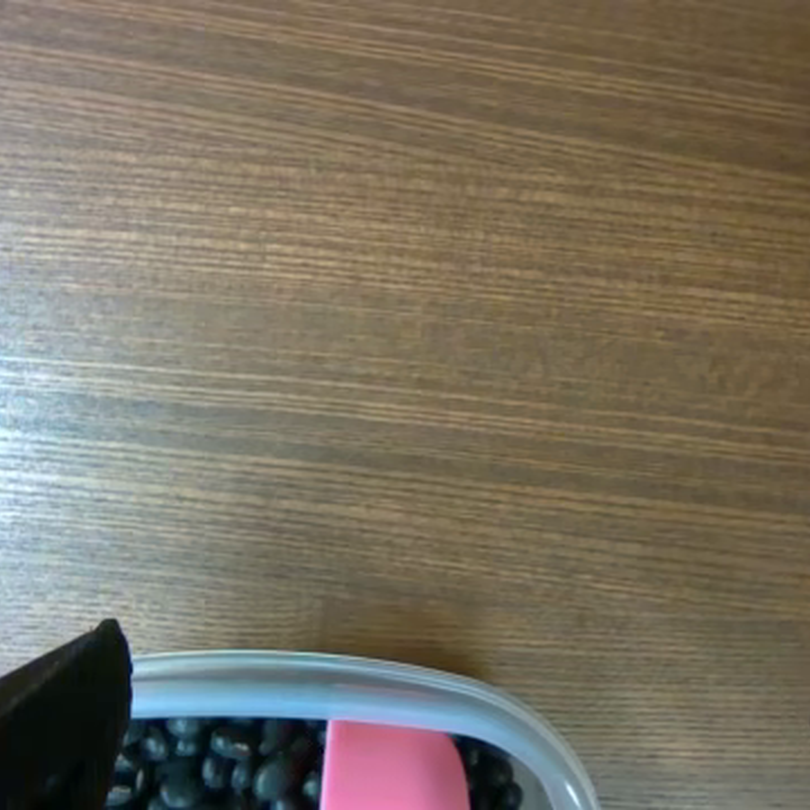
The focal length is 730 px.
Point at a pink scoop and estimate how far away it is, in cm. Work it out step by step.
Location: (390, 766)
Opposite edges: (325, 765), (462, 765)
Apparent size = 462 - 325 = 137 px
Actual size ≈ 3.3 cm
Distance = focal length × actual size / apparent size = 730 × 3.3 / 137 = 17.6 cm
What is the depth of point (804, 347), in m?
0.252
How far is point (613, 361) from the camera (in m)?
0.248
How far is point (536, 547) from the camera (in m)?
0.242
